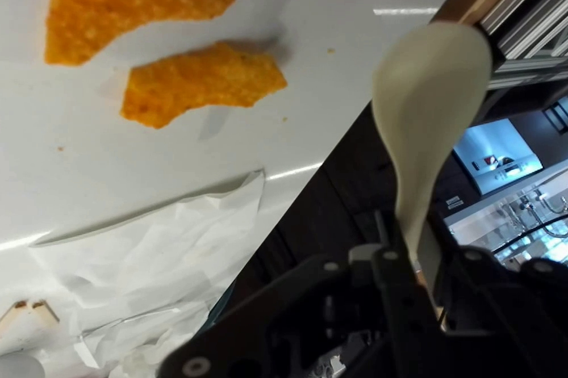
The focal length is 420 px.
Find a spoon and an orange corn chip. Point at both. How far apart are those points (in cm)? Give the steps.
Spoon: pixel (431, 75), depth ≈ 13.5 cm
Orange corn chip: pixel (217, 75), depth ≈ 14.3 cm
Difference across the image ≈ 7.2 cm
Depth difference = 14.3 - 13.5 = 0.8 cm
Straight-line distance = √(difference across the image² + depth difference²) = √(7.2² + 0.8²) = 7.2 cm
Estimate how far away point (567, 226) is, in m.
2.989
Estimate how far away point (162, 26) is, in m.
0.118
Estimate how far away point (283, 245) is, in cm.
144.2
